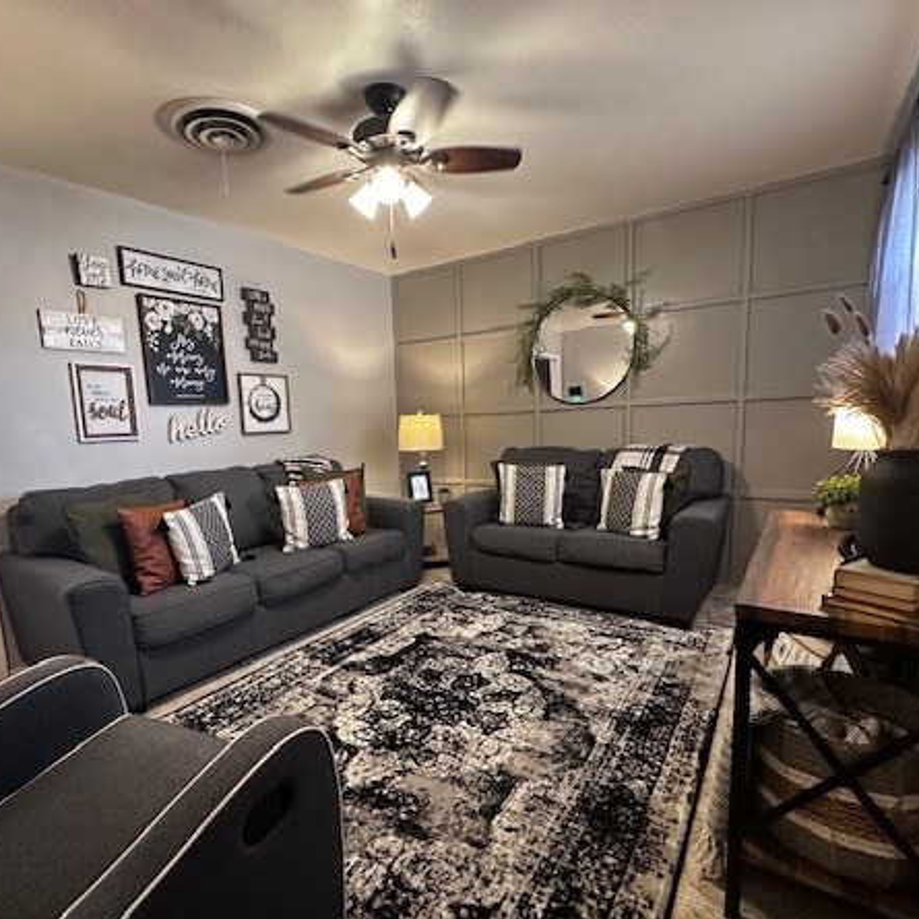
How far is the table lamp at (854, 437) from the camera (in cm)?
208.4
